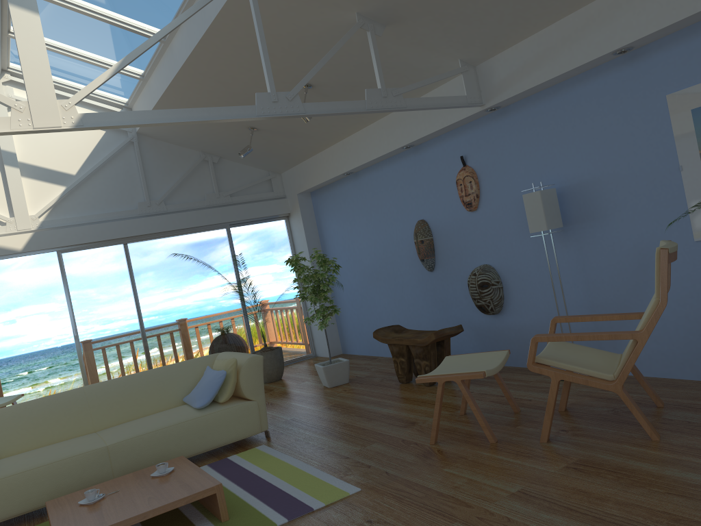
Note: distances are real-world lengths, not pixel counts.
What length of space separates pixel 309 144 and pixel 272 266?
74.8 inches

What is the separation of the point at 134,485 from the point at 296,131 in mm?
4309

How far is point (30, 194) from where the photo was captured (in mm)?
6805

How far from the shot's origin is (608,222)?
14.2 feet

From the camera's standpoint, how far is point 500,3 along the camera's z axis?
160 inches

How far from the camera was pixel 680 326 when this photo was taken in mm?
4020

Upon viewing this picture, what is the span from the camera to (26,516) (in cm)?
397

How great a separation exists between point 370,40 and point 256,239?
165 inches

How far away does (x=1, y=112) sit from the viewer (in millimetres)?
6683

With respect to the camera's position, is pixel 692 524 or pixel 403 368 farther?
pixel 403 368

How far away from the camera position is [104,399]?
15.4ft

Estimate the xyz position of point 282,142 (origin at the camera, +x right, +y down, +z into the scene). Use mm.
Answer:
(-797, -1414, 7106)

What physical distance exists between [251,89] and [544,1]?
2886 millimetres

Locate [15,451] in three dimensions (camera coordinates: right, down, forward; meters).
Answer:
(-2.39, 1.34, 4.33)

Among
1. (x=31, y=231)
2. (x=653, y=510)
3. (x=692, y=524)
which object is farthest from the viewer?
(x=31, y=231)

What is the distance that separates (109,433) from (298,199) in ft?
14.3

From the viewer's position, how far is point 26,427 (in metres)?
4.40

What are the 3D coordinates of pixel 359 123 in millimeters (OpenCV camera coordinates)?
(96, -1447, 6304)

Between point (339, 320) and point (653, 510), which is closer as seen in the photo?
point (653, 510)

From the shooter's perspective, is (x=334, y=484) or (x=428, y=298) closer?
(x=334, y=484)

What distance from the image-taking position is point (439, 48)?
4.70 metres

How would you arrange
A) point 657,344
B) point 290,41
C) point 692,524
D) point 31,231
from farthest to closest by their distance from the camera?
point 31,231 → point 290,41 → point 657,344 → point 692,524

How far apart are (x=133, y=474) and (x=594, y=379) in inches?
108
